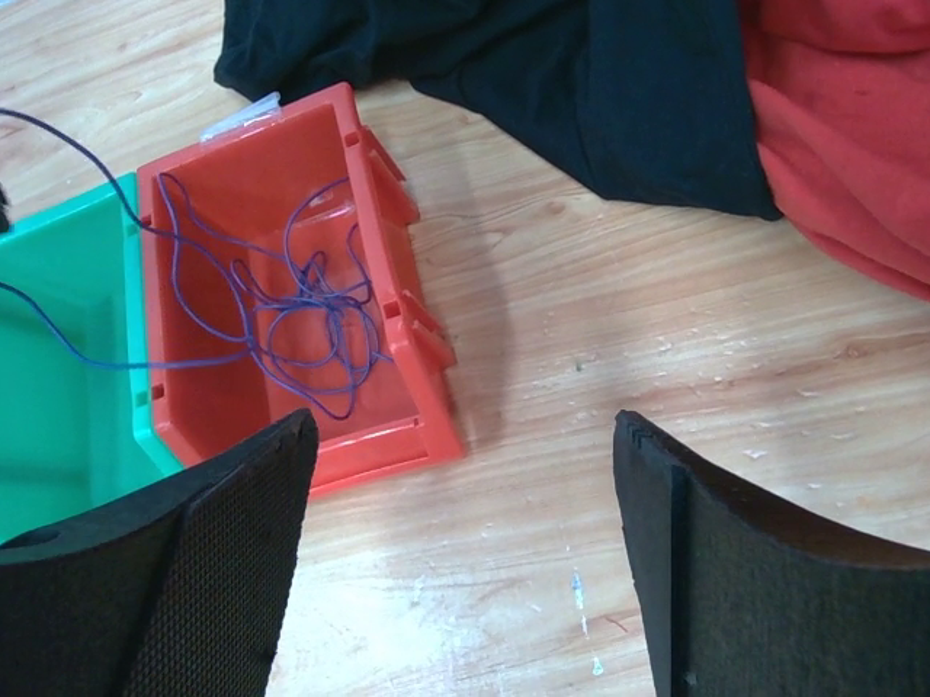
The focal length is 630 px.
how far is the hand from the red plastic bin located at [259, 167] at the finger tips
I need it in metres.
0.236 metres.
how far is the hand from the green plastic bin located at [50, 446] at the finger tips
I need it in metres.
0.310 metres.
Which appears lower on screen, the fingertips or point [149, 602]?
Point [149, 602].
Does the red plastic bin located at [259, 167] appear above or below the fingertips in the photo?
Above.
